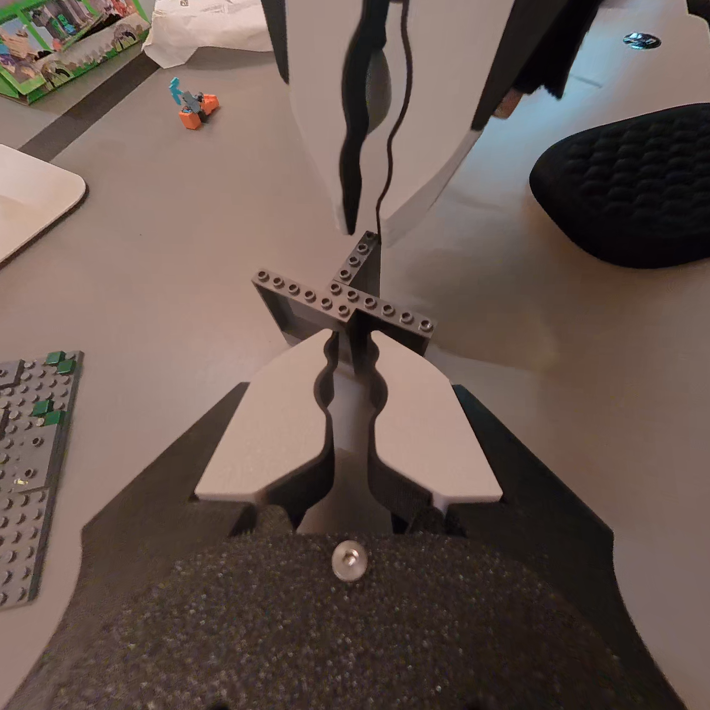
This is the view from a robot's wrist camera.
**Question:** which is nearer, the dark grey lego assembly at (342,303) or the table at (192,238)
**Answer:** The dark grey lego assembly.

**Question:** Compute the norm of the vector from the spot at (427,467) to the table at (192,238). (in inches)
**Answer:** Around 9.6 in.

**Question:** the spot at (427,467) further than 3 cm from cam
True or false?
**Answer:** True.

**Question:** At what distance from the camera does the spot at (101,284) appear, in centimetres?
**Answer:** Around 21.4 cm.

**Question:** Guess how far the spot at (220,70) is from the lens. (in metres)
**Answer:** Around 0.338 m.

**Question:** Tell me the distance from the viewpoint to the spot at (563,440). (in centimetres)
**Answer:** Around 15.3 cm.

